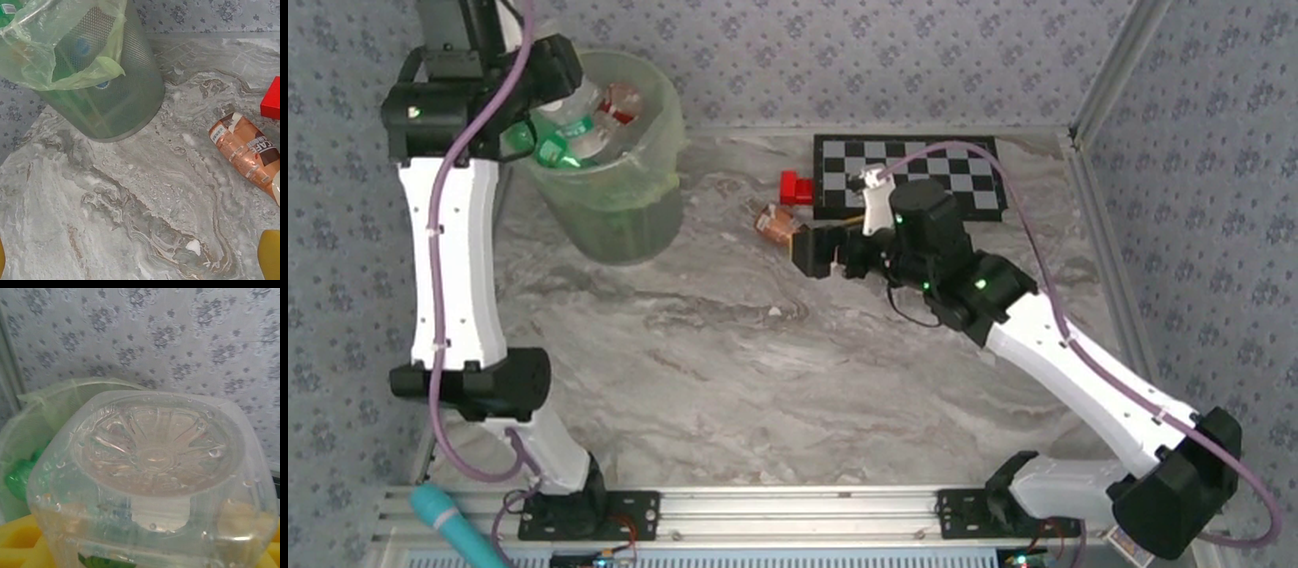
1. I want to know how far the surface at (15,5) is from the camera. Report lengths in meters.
0.394 meters
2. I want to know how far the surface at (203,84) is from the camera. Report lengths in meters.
0.513 meters
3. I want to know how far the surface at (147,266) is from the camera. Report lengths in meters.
0.362 meters
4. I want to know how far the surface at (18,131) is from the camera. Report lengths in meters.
0.723 meters
